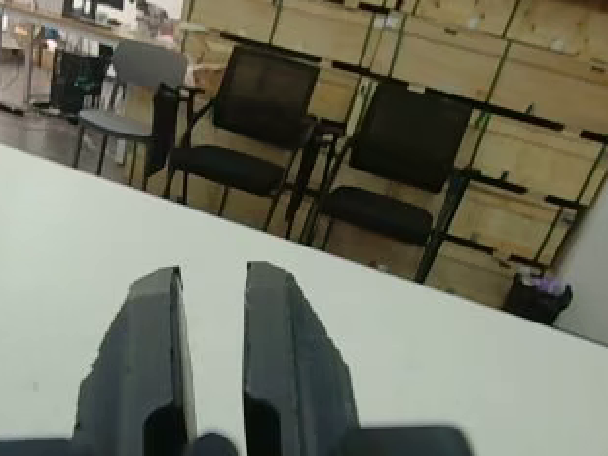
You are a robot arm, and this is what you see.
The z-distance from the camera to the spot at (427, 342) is 0.5 m.
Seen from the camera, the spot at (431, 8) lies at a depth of 3.1 m.
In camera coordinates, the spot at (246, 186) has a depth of 2.6 m.
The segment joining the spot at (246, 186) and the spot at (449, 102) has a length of 1.0 m.
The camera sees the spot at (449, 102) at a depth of 2.8 m.
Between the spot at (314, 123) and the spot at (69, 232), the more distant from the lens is the spot at (314, 123).
